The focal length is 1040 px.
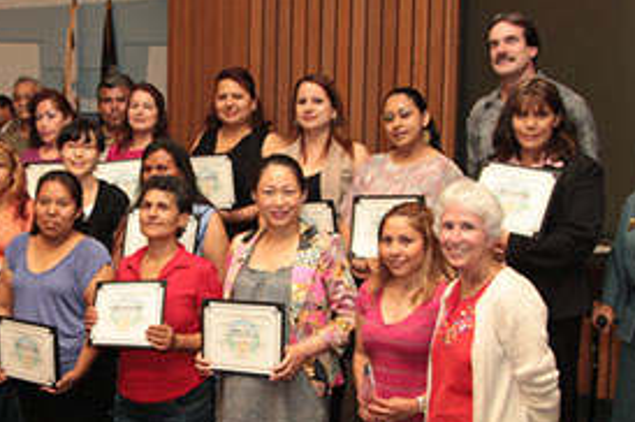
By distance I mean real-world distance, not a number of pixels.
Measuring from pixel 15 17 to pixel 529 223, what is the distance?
7.20 meters

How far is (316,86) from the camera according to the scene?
397 cm

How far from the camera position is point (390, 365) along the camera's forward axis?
280 cm

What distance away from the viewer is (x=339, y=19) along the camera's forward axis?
598 centimetres

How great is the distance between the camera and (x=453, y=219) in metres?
2.51

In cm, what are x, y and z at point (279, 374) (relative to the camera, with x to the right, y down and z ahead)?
(-11, 46, 294)

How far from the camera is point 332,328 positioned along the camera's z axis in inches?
118

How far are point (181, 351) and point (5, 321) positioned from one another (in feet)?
2.11

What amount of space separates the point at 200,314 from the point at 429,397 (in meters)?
0.87

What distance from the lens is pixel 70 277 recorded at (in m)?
3.40

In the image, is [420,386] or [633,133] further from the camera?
[633,133]

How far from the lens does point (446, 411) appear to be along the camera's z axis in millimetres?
2595

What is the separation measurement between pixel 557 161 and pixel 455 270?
766mm

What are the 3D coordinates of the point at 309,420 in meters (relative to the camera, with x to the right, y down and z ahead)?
(-0.03, 0.62, 3.06)

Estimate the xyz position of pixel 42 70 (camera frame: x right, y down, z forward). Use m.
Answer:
(-2.47, -1.27, 9.16)

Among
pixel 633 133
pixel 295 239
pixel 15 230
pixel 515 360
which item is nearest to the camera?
pixel 515 360

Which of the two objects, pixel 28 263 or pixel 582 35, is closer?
pixel 28 263

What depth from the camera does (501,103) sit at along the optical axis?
391 cm

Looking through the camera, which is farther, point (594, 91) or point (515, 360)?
point (594, 91)

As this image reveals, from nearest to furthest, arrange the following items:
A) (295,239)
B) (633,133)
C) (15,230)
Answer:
(295,239), (15,230), (633,133)

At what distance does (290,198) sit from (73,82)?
624 centimetres

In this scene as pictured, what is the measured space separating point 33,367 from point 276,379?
884mm

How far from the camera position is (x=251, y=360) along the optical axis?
117 inches
